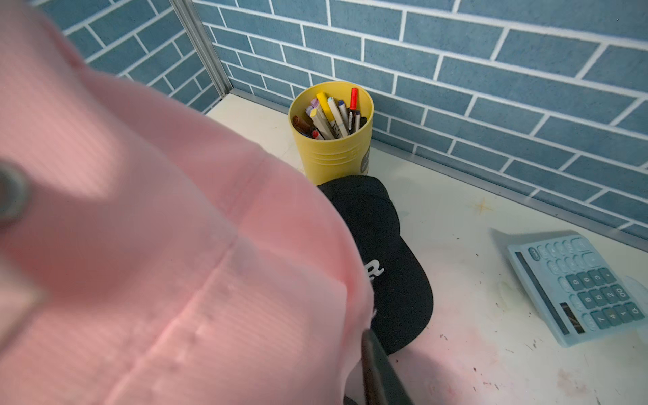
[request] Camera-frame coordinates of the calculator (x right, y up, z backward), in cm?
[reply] [33.0, -10.9, -29.1]
